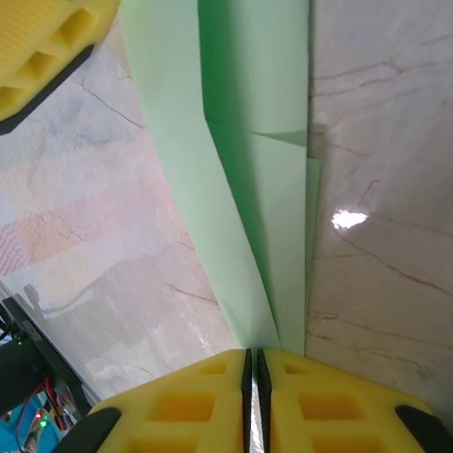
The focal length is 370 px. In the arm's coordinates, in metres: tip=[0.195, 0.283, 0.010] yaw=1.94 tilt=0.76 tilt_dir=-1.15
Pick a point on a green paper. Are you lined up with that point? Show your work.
Green paper: at (161, 27)
Spot straight below the gripper: (256, 367)
Gap right in the picture ≈ -0.024 m
Gap up in the picture ≈ 0.076 m
Picture right, in the arm's axes = (cos(yaw), sin(yaw)) = (cos(1.94), sin(1.94)) = (-0.361, 0.933)
Picture up, in the arm's axes = (-sin(yaw), cos(yaw)) = (-0.933, -0.361)
Move = gap right × picture right + gap up × picture up = -0.024 × (-0.361, 0.933) + 0.076 × (-0.933, -0.361) = (-0.062, -0.050) m
Target = tip + move = (0.195, 0.283) + (-0.062, -0.050) = (0.133, 0.233) m
Distance to move = √((-0.062)² + (-0.050)²) = 0.080 m
Lined up (within 0.02 m)? 0.080 ≥ 0.02, so no
